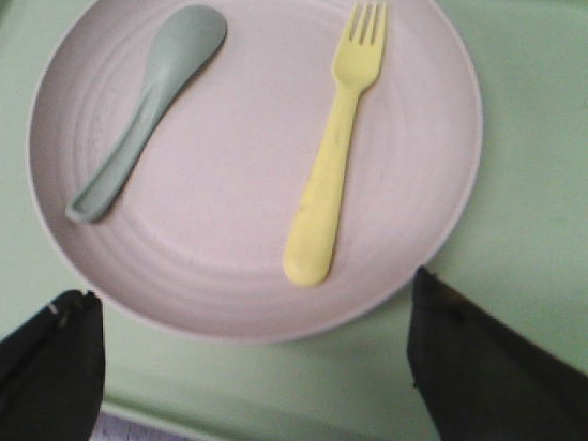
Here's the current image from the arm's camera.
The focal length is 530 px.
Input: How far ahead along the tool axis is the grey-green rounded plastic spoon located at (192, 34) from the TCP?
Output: Around 21.2 centimeters
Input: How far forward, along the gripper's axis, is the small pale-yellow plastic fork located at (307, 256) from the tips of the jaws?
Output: Around 12.1 centimeters
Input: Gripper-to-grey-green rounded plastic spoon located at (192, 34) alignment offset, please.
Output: 3.3 centimeters left, 4.3 centimeters up
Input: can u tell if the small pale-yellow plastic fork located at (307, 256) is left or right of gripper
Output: Right
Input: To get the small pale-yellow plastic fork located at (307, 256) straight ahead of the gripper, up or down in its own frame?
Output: Down
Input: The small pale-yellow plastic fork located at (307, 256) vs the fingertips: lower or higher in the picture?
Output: Higher
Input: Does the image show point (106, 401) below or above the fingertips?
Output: Below
